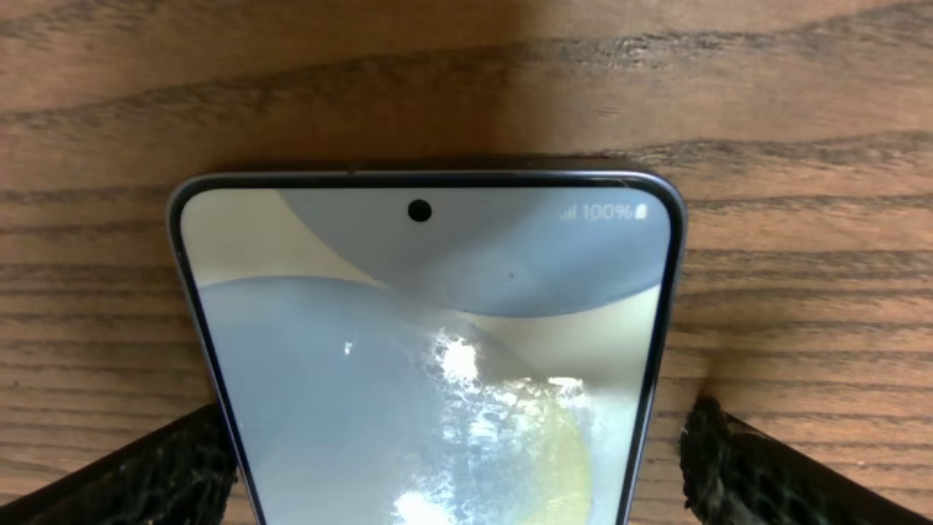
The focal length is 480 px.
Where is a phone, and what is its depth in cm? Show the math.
Pixel: (432, 304)
Edges: (203, 344), (662, 344)
Span in pixels = 662 - 203 = 459 px
Actual span ≈ 8.0 cm
Depth = focal length × actual span / span in pixels = 480 × 8.0 / 459 = 8.4 cm
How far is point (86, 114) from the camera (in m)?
0.071
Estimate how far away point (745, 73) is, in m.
0.066
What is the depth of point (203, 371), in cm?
9.2
